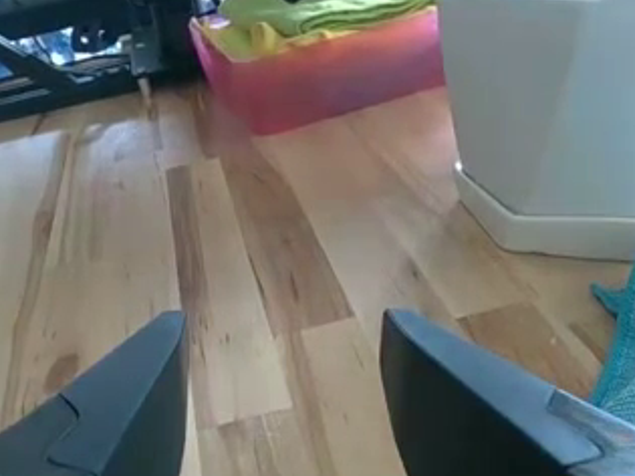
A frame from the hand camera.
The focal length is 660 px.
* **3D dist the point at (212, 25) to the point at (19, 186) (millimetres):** 233
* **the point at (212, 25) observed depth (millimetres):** 602
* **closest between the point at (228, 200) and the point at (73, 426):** point at (73, 426)
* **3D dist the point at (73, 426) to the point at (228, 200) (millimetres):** 397
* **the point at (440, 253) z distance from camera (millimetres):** 377
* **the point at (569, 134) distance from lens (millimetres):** 315
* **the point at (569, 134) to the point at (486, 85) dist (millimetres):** 46
